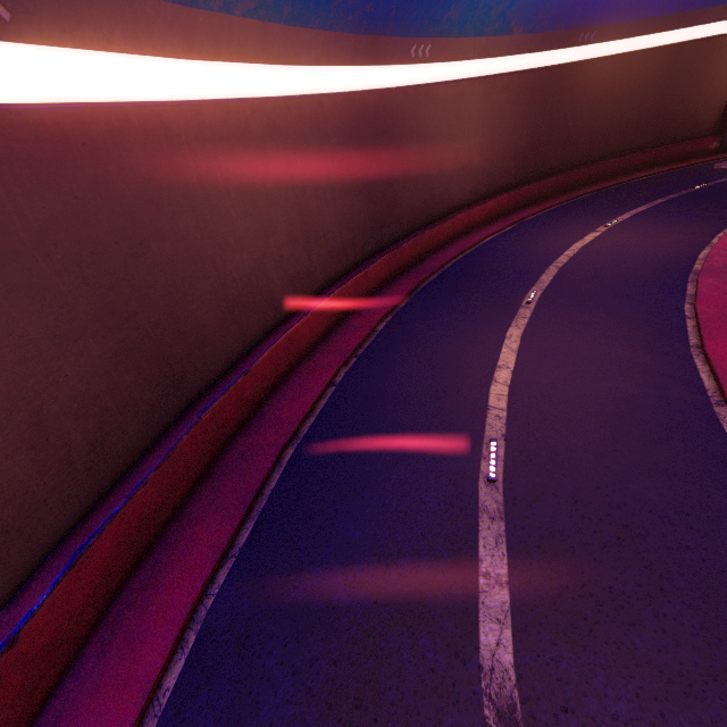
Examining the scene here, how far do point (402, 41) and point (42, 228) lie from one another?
15614 mm

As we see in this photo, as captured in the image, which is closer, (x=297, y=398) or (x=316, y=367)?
(x=297, y=398)

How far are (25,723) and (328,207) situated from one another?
48.5ft

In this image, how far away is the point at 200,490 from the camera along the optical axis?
8.56 metres

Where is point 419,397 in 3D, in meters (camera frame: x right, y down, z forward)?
(1.59, 0.95, 10.28)

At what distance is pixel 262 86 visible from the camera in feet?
36.4

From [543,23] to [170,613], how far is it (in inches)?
1181

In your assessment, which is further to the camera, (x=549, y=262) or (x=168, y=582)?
(x=549, y=262)

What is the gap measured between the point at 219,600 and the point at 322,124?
1445 cm

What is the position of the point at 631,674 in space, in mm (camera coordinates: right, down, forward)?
(3547, 4120, 4820)

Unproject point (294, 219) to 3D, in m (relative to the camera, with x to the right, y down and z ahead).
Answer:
(-2.38, -4.98, 12.59)

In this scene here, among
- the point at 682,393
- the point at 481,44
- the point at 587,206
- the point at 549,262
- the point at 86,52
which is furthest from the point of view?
the point at 587,206

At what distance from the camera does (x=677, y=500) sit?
6637mm

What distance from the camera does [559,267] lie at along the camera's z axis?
16.1 meters

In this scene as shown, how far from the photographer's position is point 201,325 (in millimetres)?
9445

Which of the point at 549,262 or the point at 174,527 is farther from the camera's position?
the point at 549,262

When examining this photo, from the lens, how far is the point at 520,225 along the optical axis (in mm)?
22219

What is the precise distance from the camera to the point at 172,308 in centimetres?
860

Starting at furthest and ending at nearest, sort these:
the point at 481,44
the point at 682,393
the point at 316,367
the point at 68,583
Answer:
the point at 481,44
the point at 316,367
the point at 682,393
the point at 68,583

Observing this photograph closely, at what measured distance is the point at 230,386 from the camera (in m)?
9.77

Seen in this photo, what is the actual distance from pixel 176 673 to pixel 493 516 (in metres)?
5.89

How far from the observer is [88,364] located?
6.83m

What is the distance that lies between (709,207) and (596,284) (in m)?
11.9
